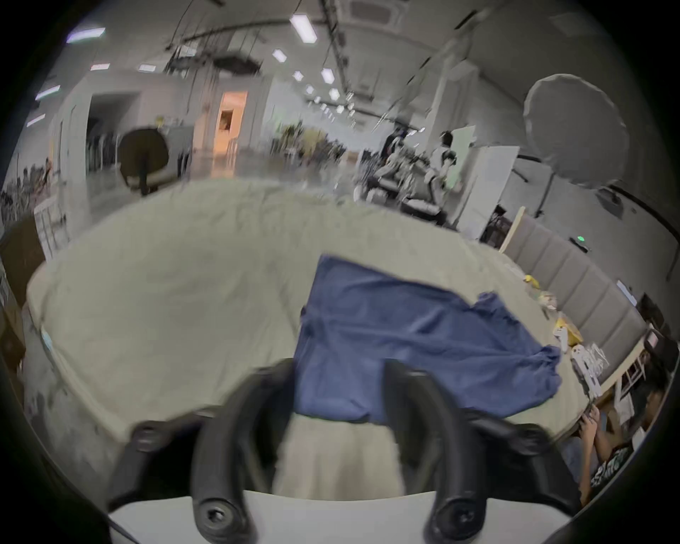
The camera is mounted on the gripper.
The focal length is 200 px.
Q: Depth-wise, the spot at x=414, y=114 or the spot at x=285, y=339: which comes first?
[A] the spot at x=414, y=114
[B] the spot at x=285, y=339
A: [B] the spot at x=285, y=339
Q: Estimate the real-world distance between the spot at x=414, y=114 and the spot at x=370, y=95.
[A] 5.7 feet
[B] 11.4 feet
[C] 2.9 feet
[D] 22.8 feet
A: [A] 5.7 feet
Q: Which has the larger depth value, the spot at x=341, y=204 or the spot at x=341, y=135?
[A] the spot at x=341, y=204
[B] the spot at x=341, y=135
A: [B] the spot at x=341, y=135
Q: what is distance of the spot at x=389, y=143 to the camera
[A] 11.8 feet
[B] 6.7 feet
[C] 3.8 feet
[D] 20.8 feet
A: [A] 11.8 feet
